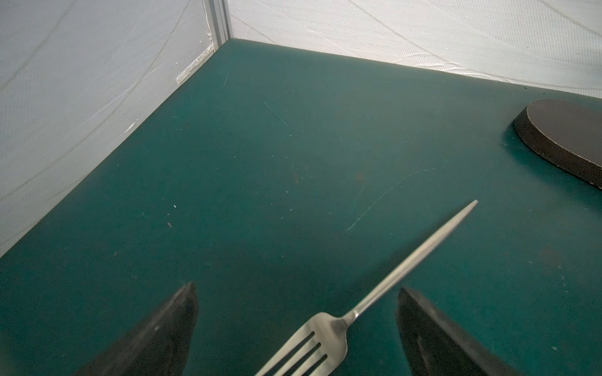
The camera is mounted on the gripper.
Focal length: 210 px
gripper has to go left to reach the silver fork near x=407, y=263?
no

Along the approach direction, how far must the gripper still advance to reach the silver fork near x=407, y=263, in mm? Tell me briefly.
56 mm along the approach axis.

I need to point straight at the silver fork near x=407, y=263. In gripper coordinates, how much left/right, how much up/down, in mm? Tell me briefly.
Shift 83 mm to the right and 36 mm down.

